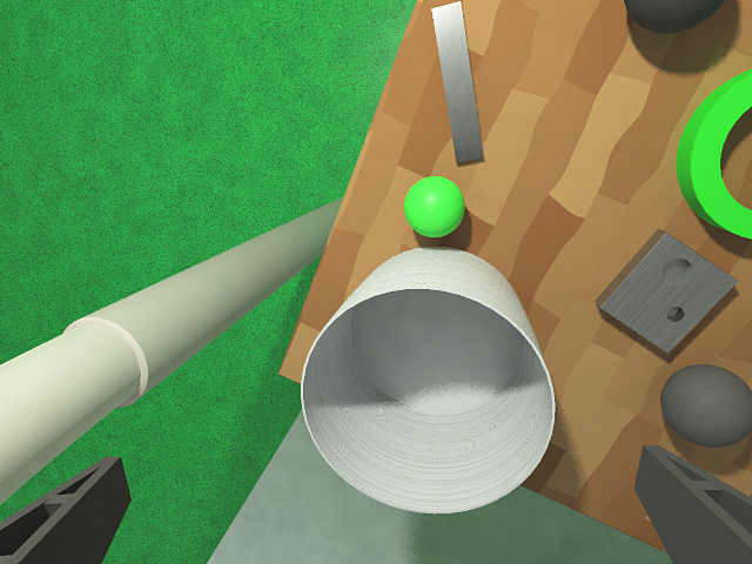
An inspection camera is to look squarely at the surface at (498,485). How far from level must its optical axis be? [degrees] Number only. 0
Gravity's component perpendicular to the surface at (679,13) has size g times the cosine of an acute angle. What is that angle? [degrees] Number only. 52
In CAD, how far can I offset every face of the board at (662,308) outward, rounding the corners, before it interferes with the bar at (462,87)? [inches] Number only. 5.1
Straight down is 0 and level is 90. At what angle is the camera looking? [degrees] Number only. 19
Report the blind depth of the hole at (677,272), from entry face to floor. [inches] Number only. 0.4
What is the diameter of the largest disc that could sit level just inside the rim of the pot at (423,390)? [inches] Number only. 5.7
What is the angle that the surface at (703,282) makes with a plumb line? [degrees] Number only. 90
